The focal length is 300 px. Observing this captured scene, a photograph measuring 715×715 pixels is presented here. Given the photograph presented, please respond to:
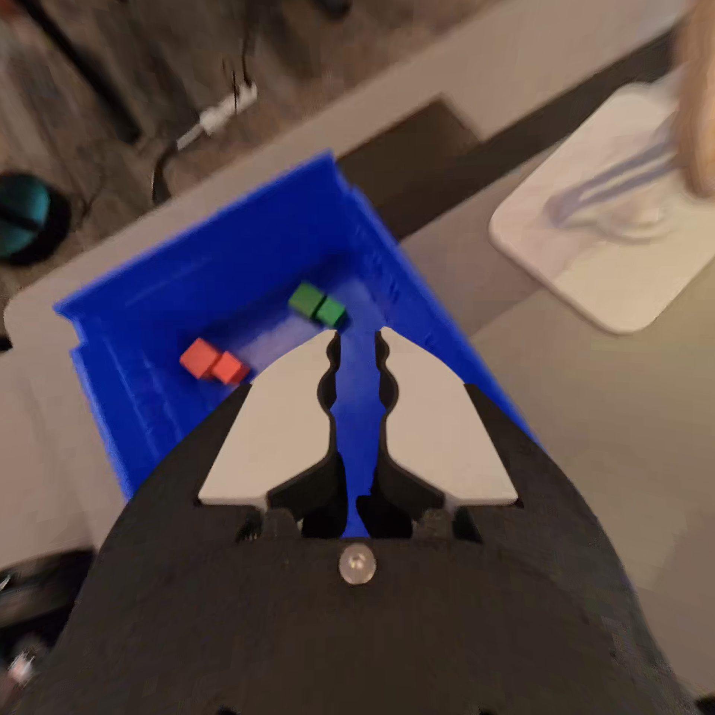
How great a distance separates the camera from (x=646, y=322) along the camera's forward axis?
26.1 cm

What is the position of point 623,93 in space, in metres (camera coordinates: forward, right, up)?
(0.304, 0.269, 0.268)

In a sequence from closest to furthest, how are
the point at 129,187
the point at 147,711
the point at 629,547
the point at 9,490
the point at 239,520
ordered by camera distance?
the point at 147,711
the point at 239,520
the point at 629,547
the point at 9,490
the point at 129,187

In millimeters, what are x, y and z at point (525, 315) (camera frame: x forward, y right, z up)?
(274, 154, 38)

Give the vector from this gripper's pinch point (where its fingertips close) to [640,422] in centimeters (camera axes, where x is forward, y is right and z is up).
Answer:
(10.8, 23.6, -6.5)

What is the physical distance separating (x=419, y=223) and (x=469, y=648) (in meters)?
0.32

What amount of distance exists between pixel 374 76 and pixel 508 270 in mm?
1423

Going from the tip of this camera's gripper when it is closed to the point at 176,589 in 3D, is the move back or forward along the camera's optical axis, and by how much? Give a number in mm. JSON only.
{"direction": "back", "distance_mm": 97}

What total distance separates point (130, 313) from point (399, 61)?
1.58 metres

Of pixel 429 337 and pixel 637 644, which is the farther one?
pixel 429 337

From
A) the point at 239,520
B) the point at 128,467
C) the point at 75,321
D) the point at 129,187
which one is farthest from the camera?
the point at 129,187

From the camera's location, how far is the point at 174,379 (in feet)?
0.84

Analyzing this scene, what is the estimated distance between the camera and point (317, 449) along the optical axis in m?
0.07

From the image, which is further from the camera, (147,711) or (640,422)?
(640,422)

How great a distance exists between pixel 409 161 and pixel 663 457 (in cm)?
35.3

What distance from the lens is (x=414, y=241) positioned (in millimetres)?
297

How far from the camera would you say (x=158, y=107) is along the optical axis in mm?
1271

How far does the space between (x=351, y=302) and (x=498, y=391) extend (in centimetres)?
16.5

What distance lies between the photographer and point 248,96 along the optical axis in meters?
1.22

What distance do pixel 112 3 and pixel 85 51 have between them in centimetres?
28.7

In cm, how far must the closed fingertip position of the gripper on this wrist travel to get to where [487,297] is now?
18.9

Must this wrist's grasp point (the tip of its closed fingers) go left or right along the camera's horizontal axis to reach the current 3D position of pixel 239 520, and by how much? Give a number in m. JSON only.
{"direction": "left", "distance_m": 0.024}

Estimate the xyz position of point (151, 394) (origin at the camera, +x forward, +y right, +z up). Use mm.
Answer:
(225, -155, -28)

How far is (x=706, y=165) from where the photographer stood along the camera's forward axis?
103 millimetres

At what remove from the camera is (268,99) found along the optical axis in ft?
4.07

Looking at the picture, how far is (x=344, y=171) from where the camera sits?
318 mm
